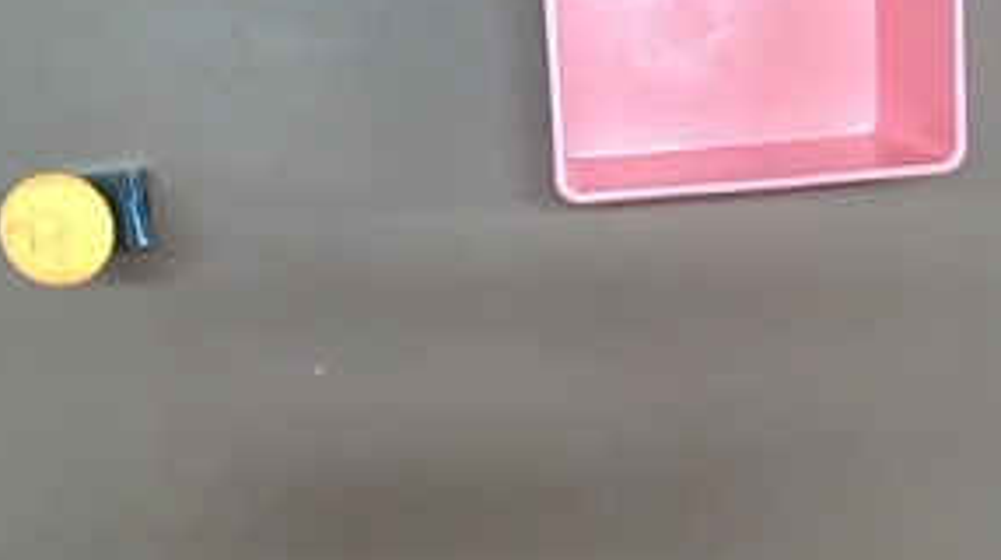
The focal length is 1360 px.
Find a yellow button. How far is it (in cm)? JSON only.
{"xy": [54, 229], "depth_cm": 46.4}
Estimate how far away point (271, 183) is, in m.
0.540
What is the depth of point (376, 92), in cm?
53.4
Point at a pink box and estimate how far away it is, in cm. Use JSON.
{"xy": [754, 26], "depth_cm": 53.0}
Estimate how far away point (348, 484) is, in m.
0.566
